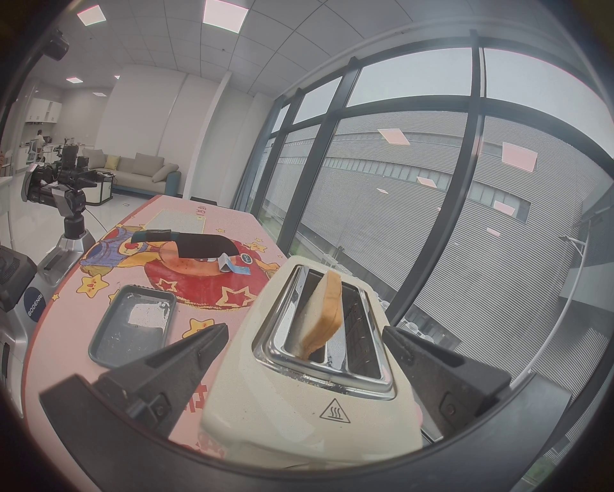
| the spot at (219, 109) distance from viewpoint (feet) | 8.8 |
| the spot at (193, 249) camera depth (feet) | 1.2 |
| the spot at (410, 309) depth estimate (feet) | 2.7 |
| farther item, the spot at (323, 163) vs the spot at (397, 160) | spot at (323, 163) |
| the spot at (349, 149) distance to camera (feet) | 4.7 |
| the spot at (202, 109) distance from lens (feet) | 8.1 |
